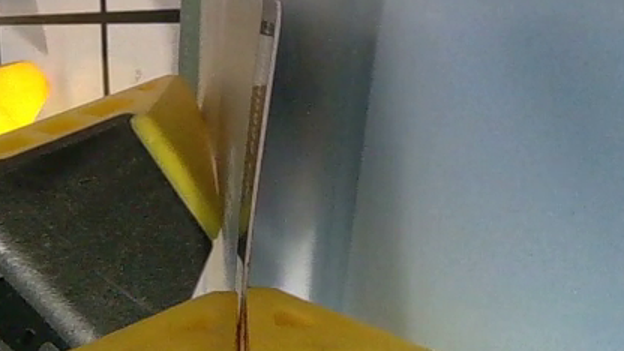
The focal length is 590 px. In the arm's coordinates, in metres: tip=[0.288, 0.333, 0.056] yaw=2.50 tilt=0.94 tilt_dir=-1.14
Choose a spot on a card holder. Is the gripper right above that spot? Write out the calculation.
Card holder: pixel (497, 186)
Where the gripper would land: (391, 263)
Error right in the image ≈ 0.021 m
Error up in the image ≈ 0.018 m
Image right, in the arm's axes = (cos(yaw), sin(yaw)) = (cos(2.50), sin(2.50)) = (-0.801, 0.598)
Image up, in the arm's axes = (-sin(yaw), cos(yaw)) = (-0.598, -0.801)
Move = error right · image right + error up · image up = 0.021 · (-0.801, 0.598) + 0.018 · (-0.598, -0.801) = (-0.028, -0.002) m
New position = tip + move = (0.288, 0.333) + (-0.028, -0.002) = (0.260, 0.331) m
Length of the move = √((-0.028)² + (-0.002)²) = 0.028 m
Lined up (within 0.02 m)? 0.028 ≥ 0.02, so no
